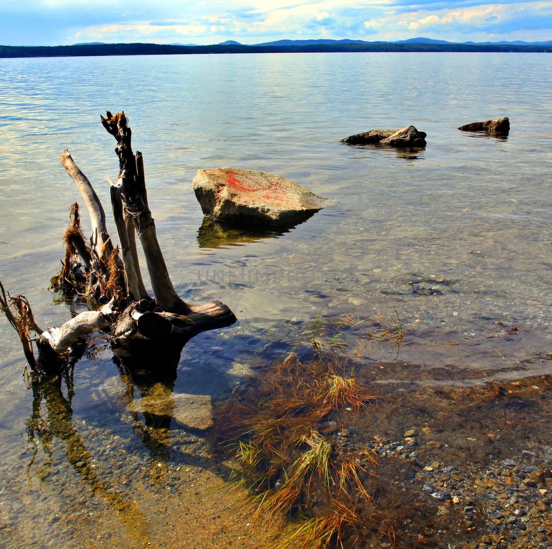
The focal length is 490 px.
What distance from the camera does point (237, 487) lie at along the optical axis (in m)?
3.39

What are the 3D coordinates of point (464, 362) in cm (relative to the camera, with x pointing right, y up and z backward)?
(176, -83, -463)

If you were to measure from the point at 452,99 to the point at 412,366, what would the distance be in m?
31.8

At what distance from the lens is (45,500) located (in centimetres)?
330

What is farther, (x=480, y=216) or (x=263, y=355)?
(x=480, y=216)

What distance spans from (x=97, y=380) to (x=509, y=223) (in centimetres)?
734

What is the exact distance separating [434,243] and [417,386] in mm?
3979

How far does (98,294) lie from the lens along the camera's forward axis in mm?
6039

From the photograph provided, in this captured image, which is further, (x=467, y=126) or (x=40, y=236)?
(x=467, y=126)

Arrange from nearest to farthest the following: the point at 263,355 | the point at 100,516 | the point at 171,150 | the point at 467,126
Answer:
the point at 100,516
the point at 263,355
the point at 171,150
the point at 467,126

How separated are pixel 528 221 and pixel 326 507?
7459 millimetres

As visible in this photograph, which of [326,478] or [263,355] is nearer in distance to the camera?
[326,478]

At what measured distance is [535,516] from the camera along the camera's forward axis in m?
3.05

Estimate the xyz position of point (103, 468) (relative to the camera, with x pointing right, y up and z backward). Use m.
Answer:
(-1.24, -1.39, -3.56)

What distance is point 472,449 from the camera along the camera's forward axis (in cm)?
360

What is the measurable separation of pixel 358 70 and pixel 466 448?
7782cm

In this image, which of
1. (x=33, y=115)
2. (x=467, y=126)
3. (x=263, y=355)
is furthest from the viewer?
(x=33, y=115)

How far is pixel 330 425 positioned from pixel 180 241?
5188 millimetres

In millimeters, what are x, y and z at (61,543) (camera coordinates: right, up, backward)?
(-1302, -1640, -3010)

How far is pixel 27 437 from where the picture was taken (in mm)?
3885

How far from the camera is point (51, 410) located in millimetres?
4184

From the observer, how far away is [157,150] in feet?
54.3

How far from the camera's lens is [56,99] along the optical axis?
114 ft
